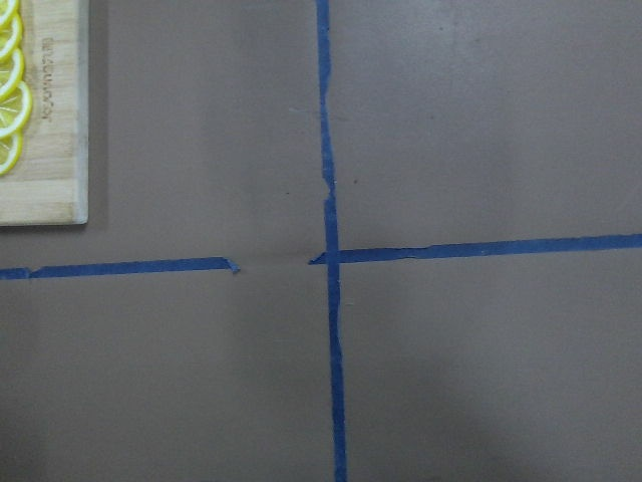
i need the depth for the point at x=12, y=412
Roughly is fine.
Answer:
~40 centimeters
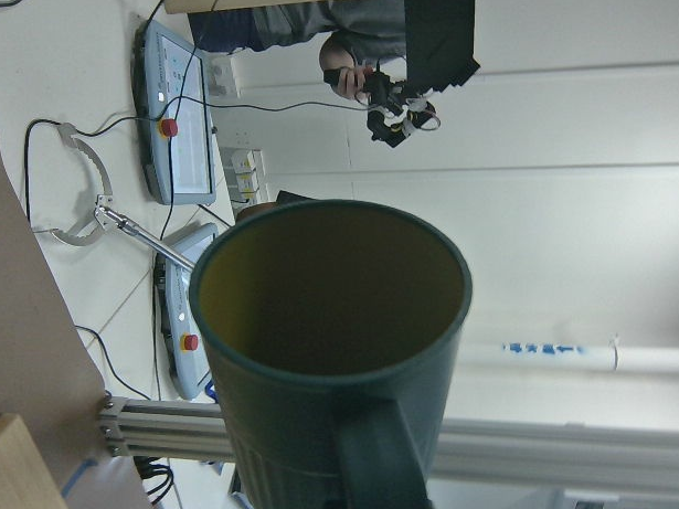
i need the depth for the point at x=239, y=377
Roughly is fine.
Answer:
~13 centimeters
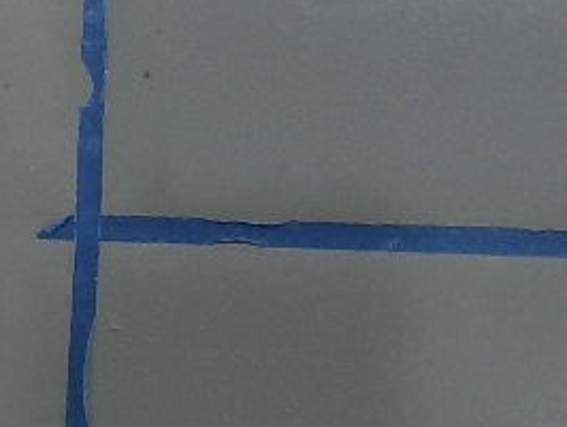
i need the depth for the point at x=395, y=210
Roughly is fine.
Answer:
~36 centimeters
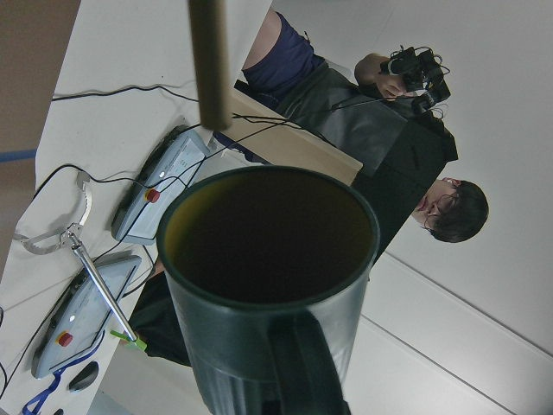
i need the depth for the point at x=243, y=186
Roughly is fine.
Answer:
~18 centimeters
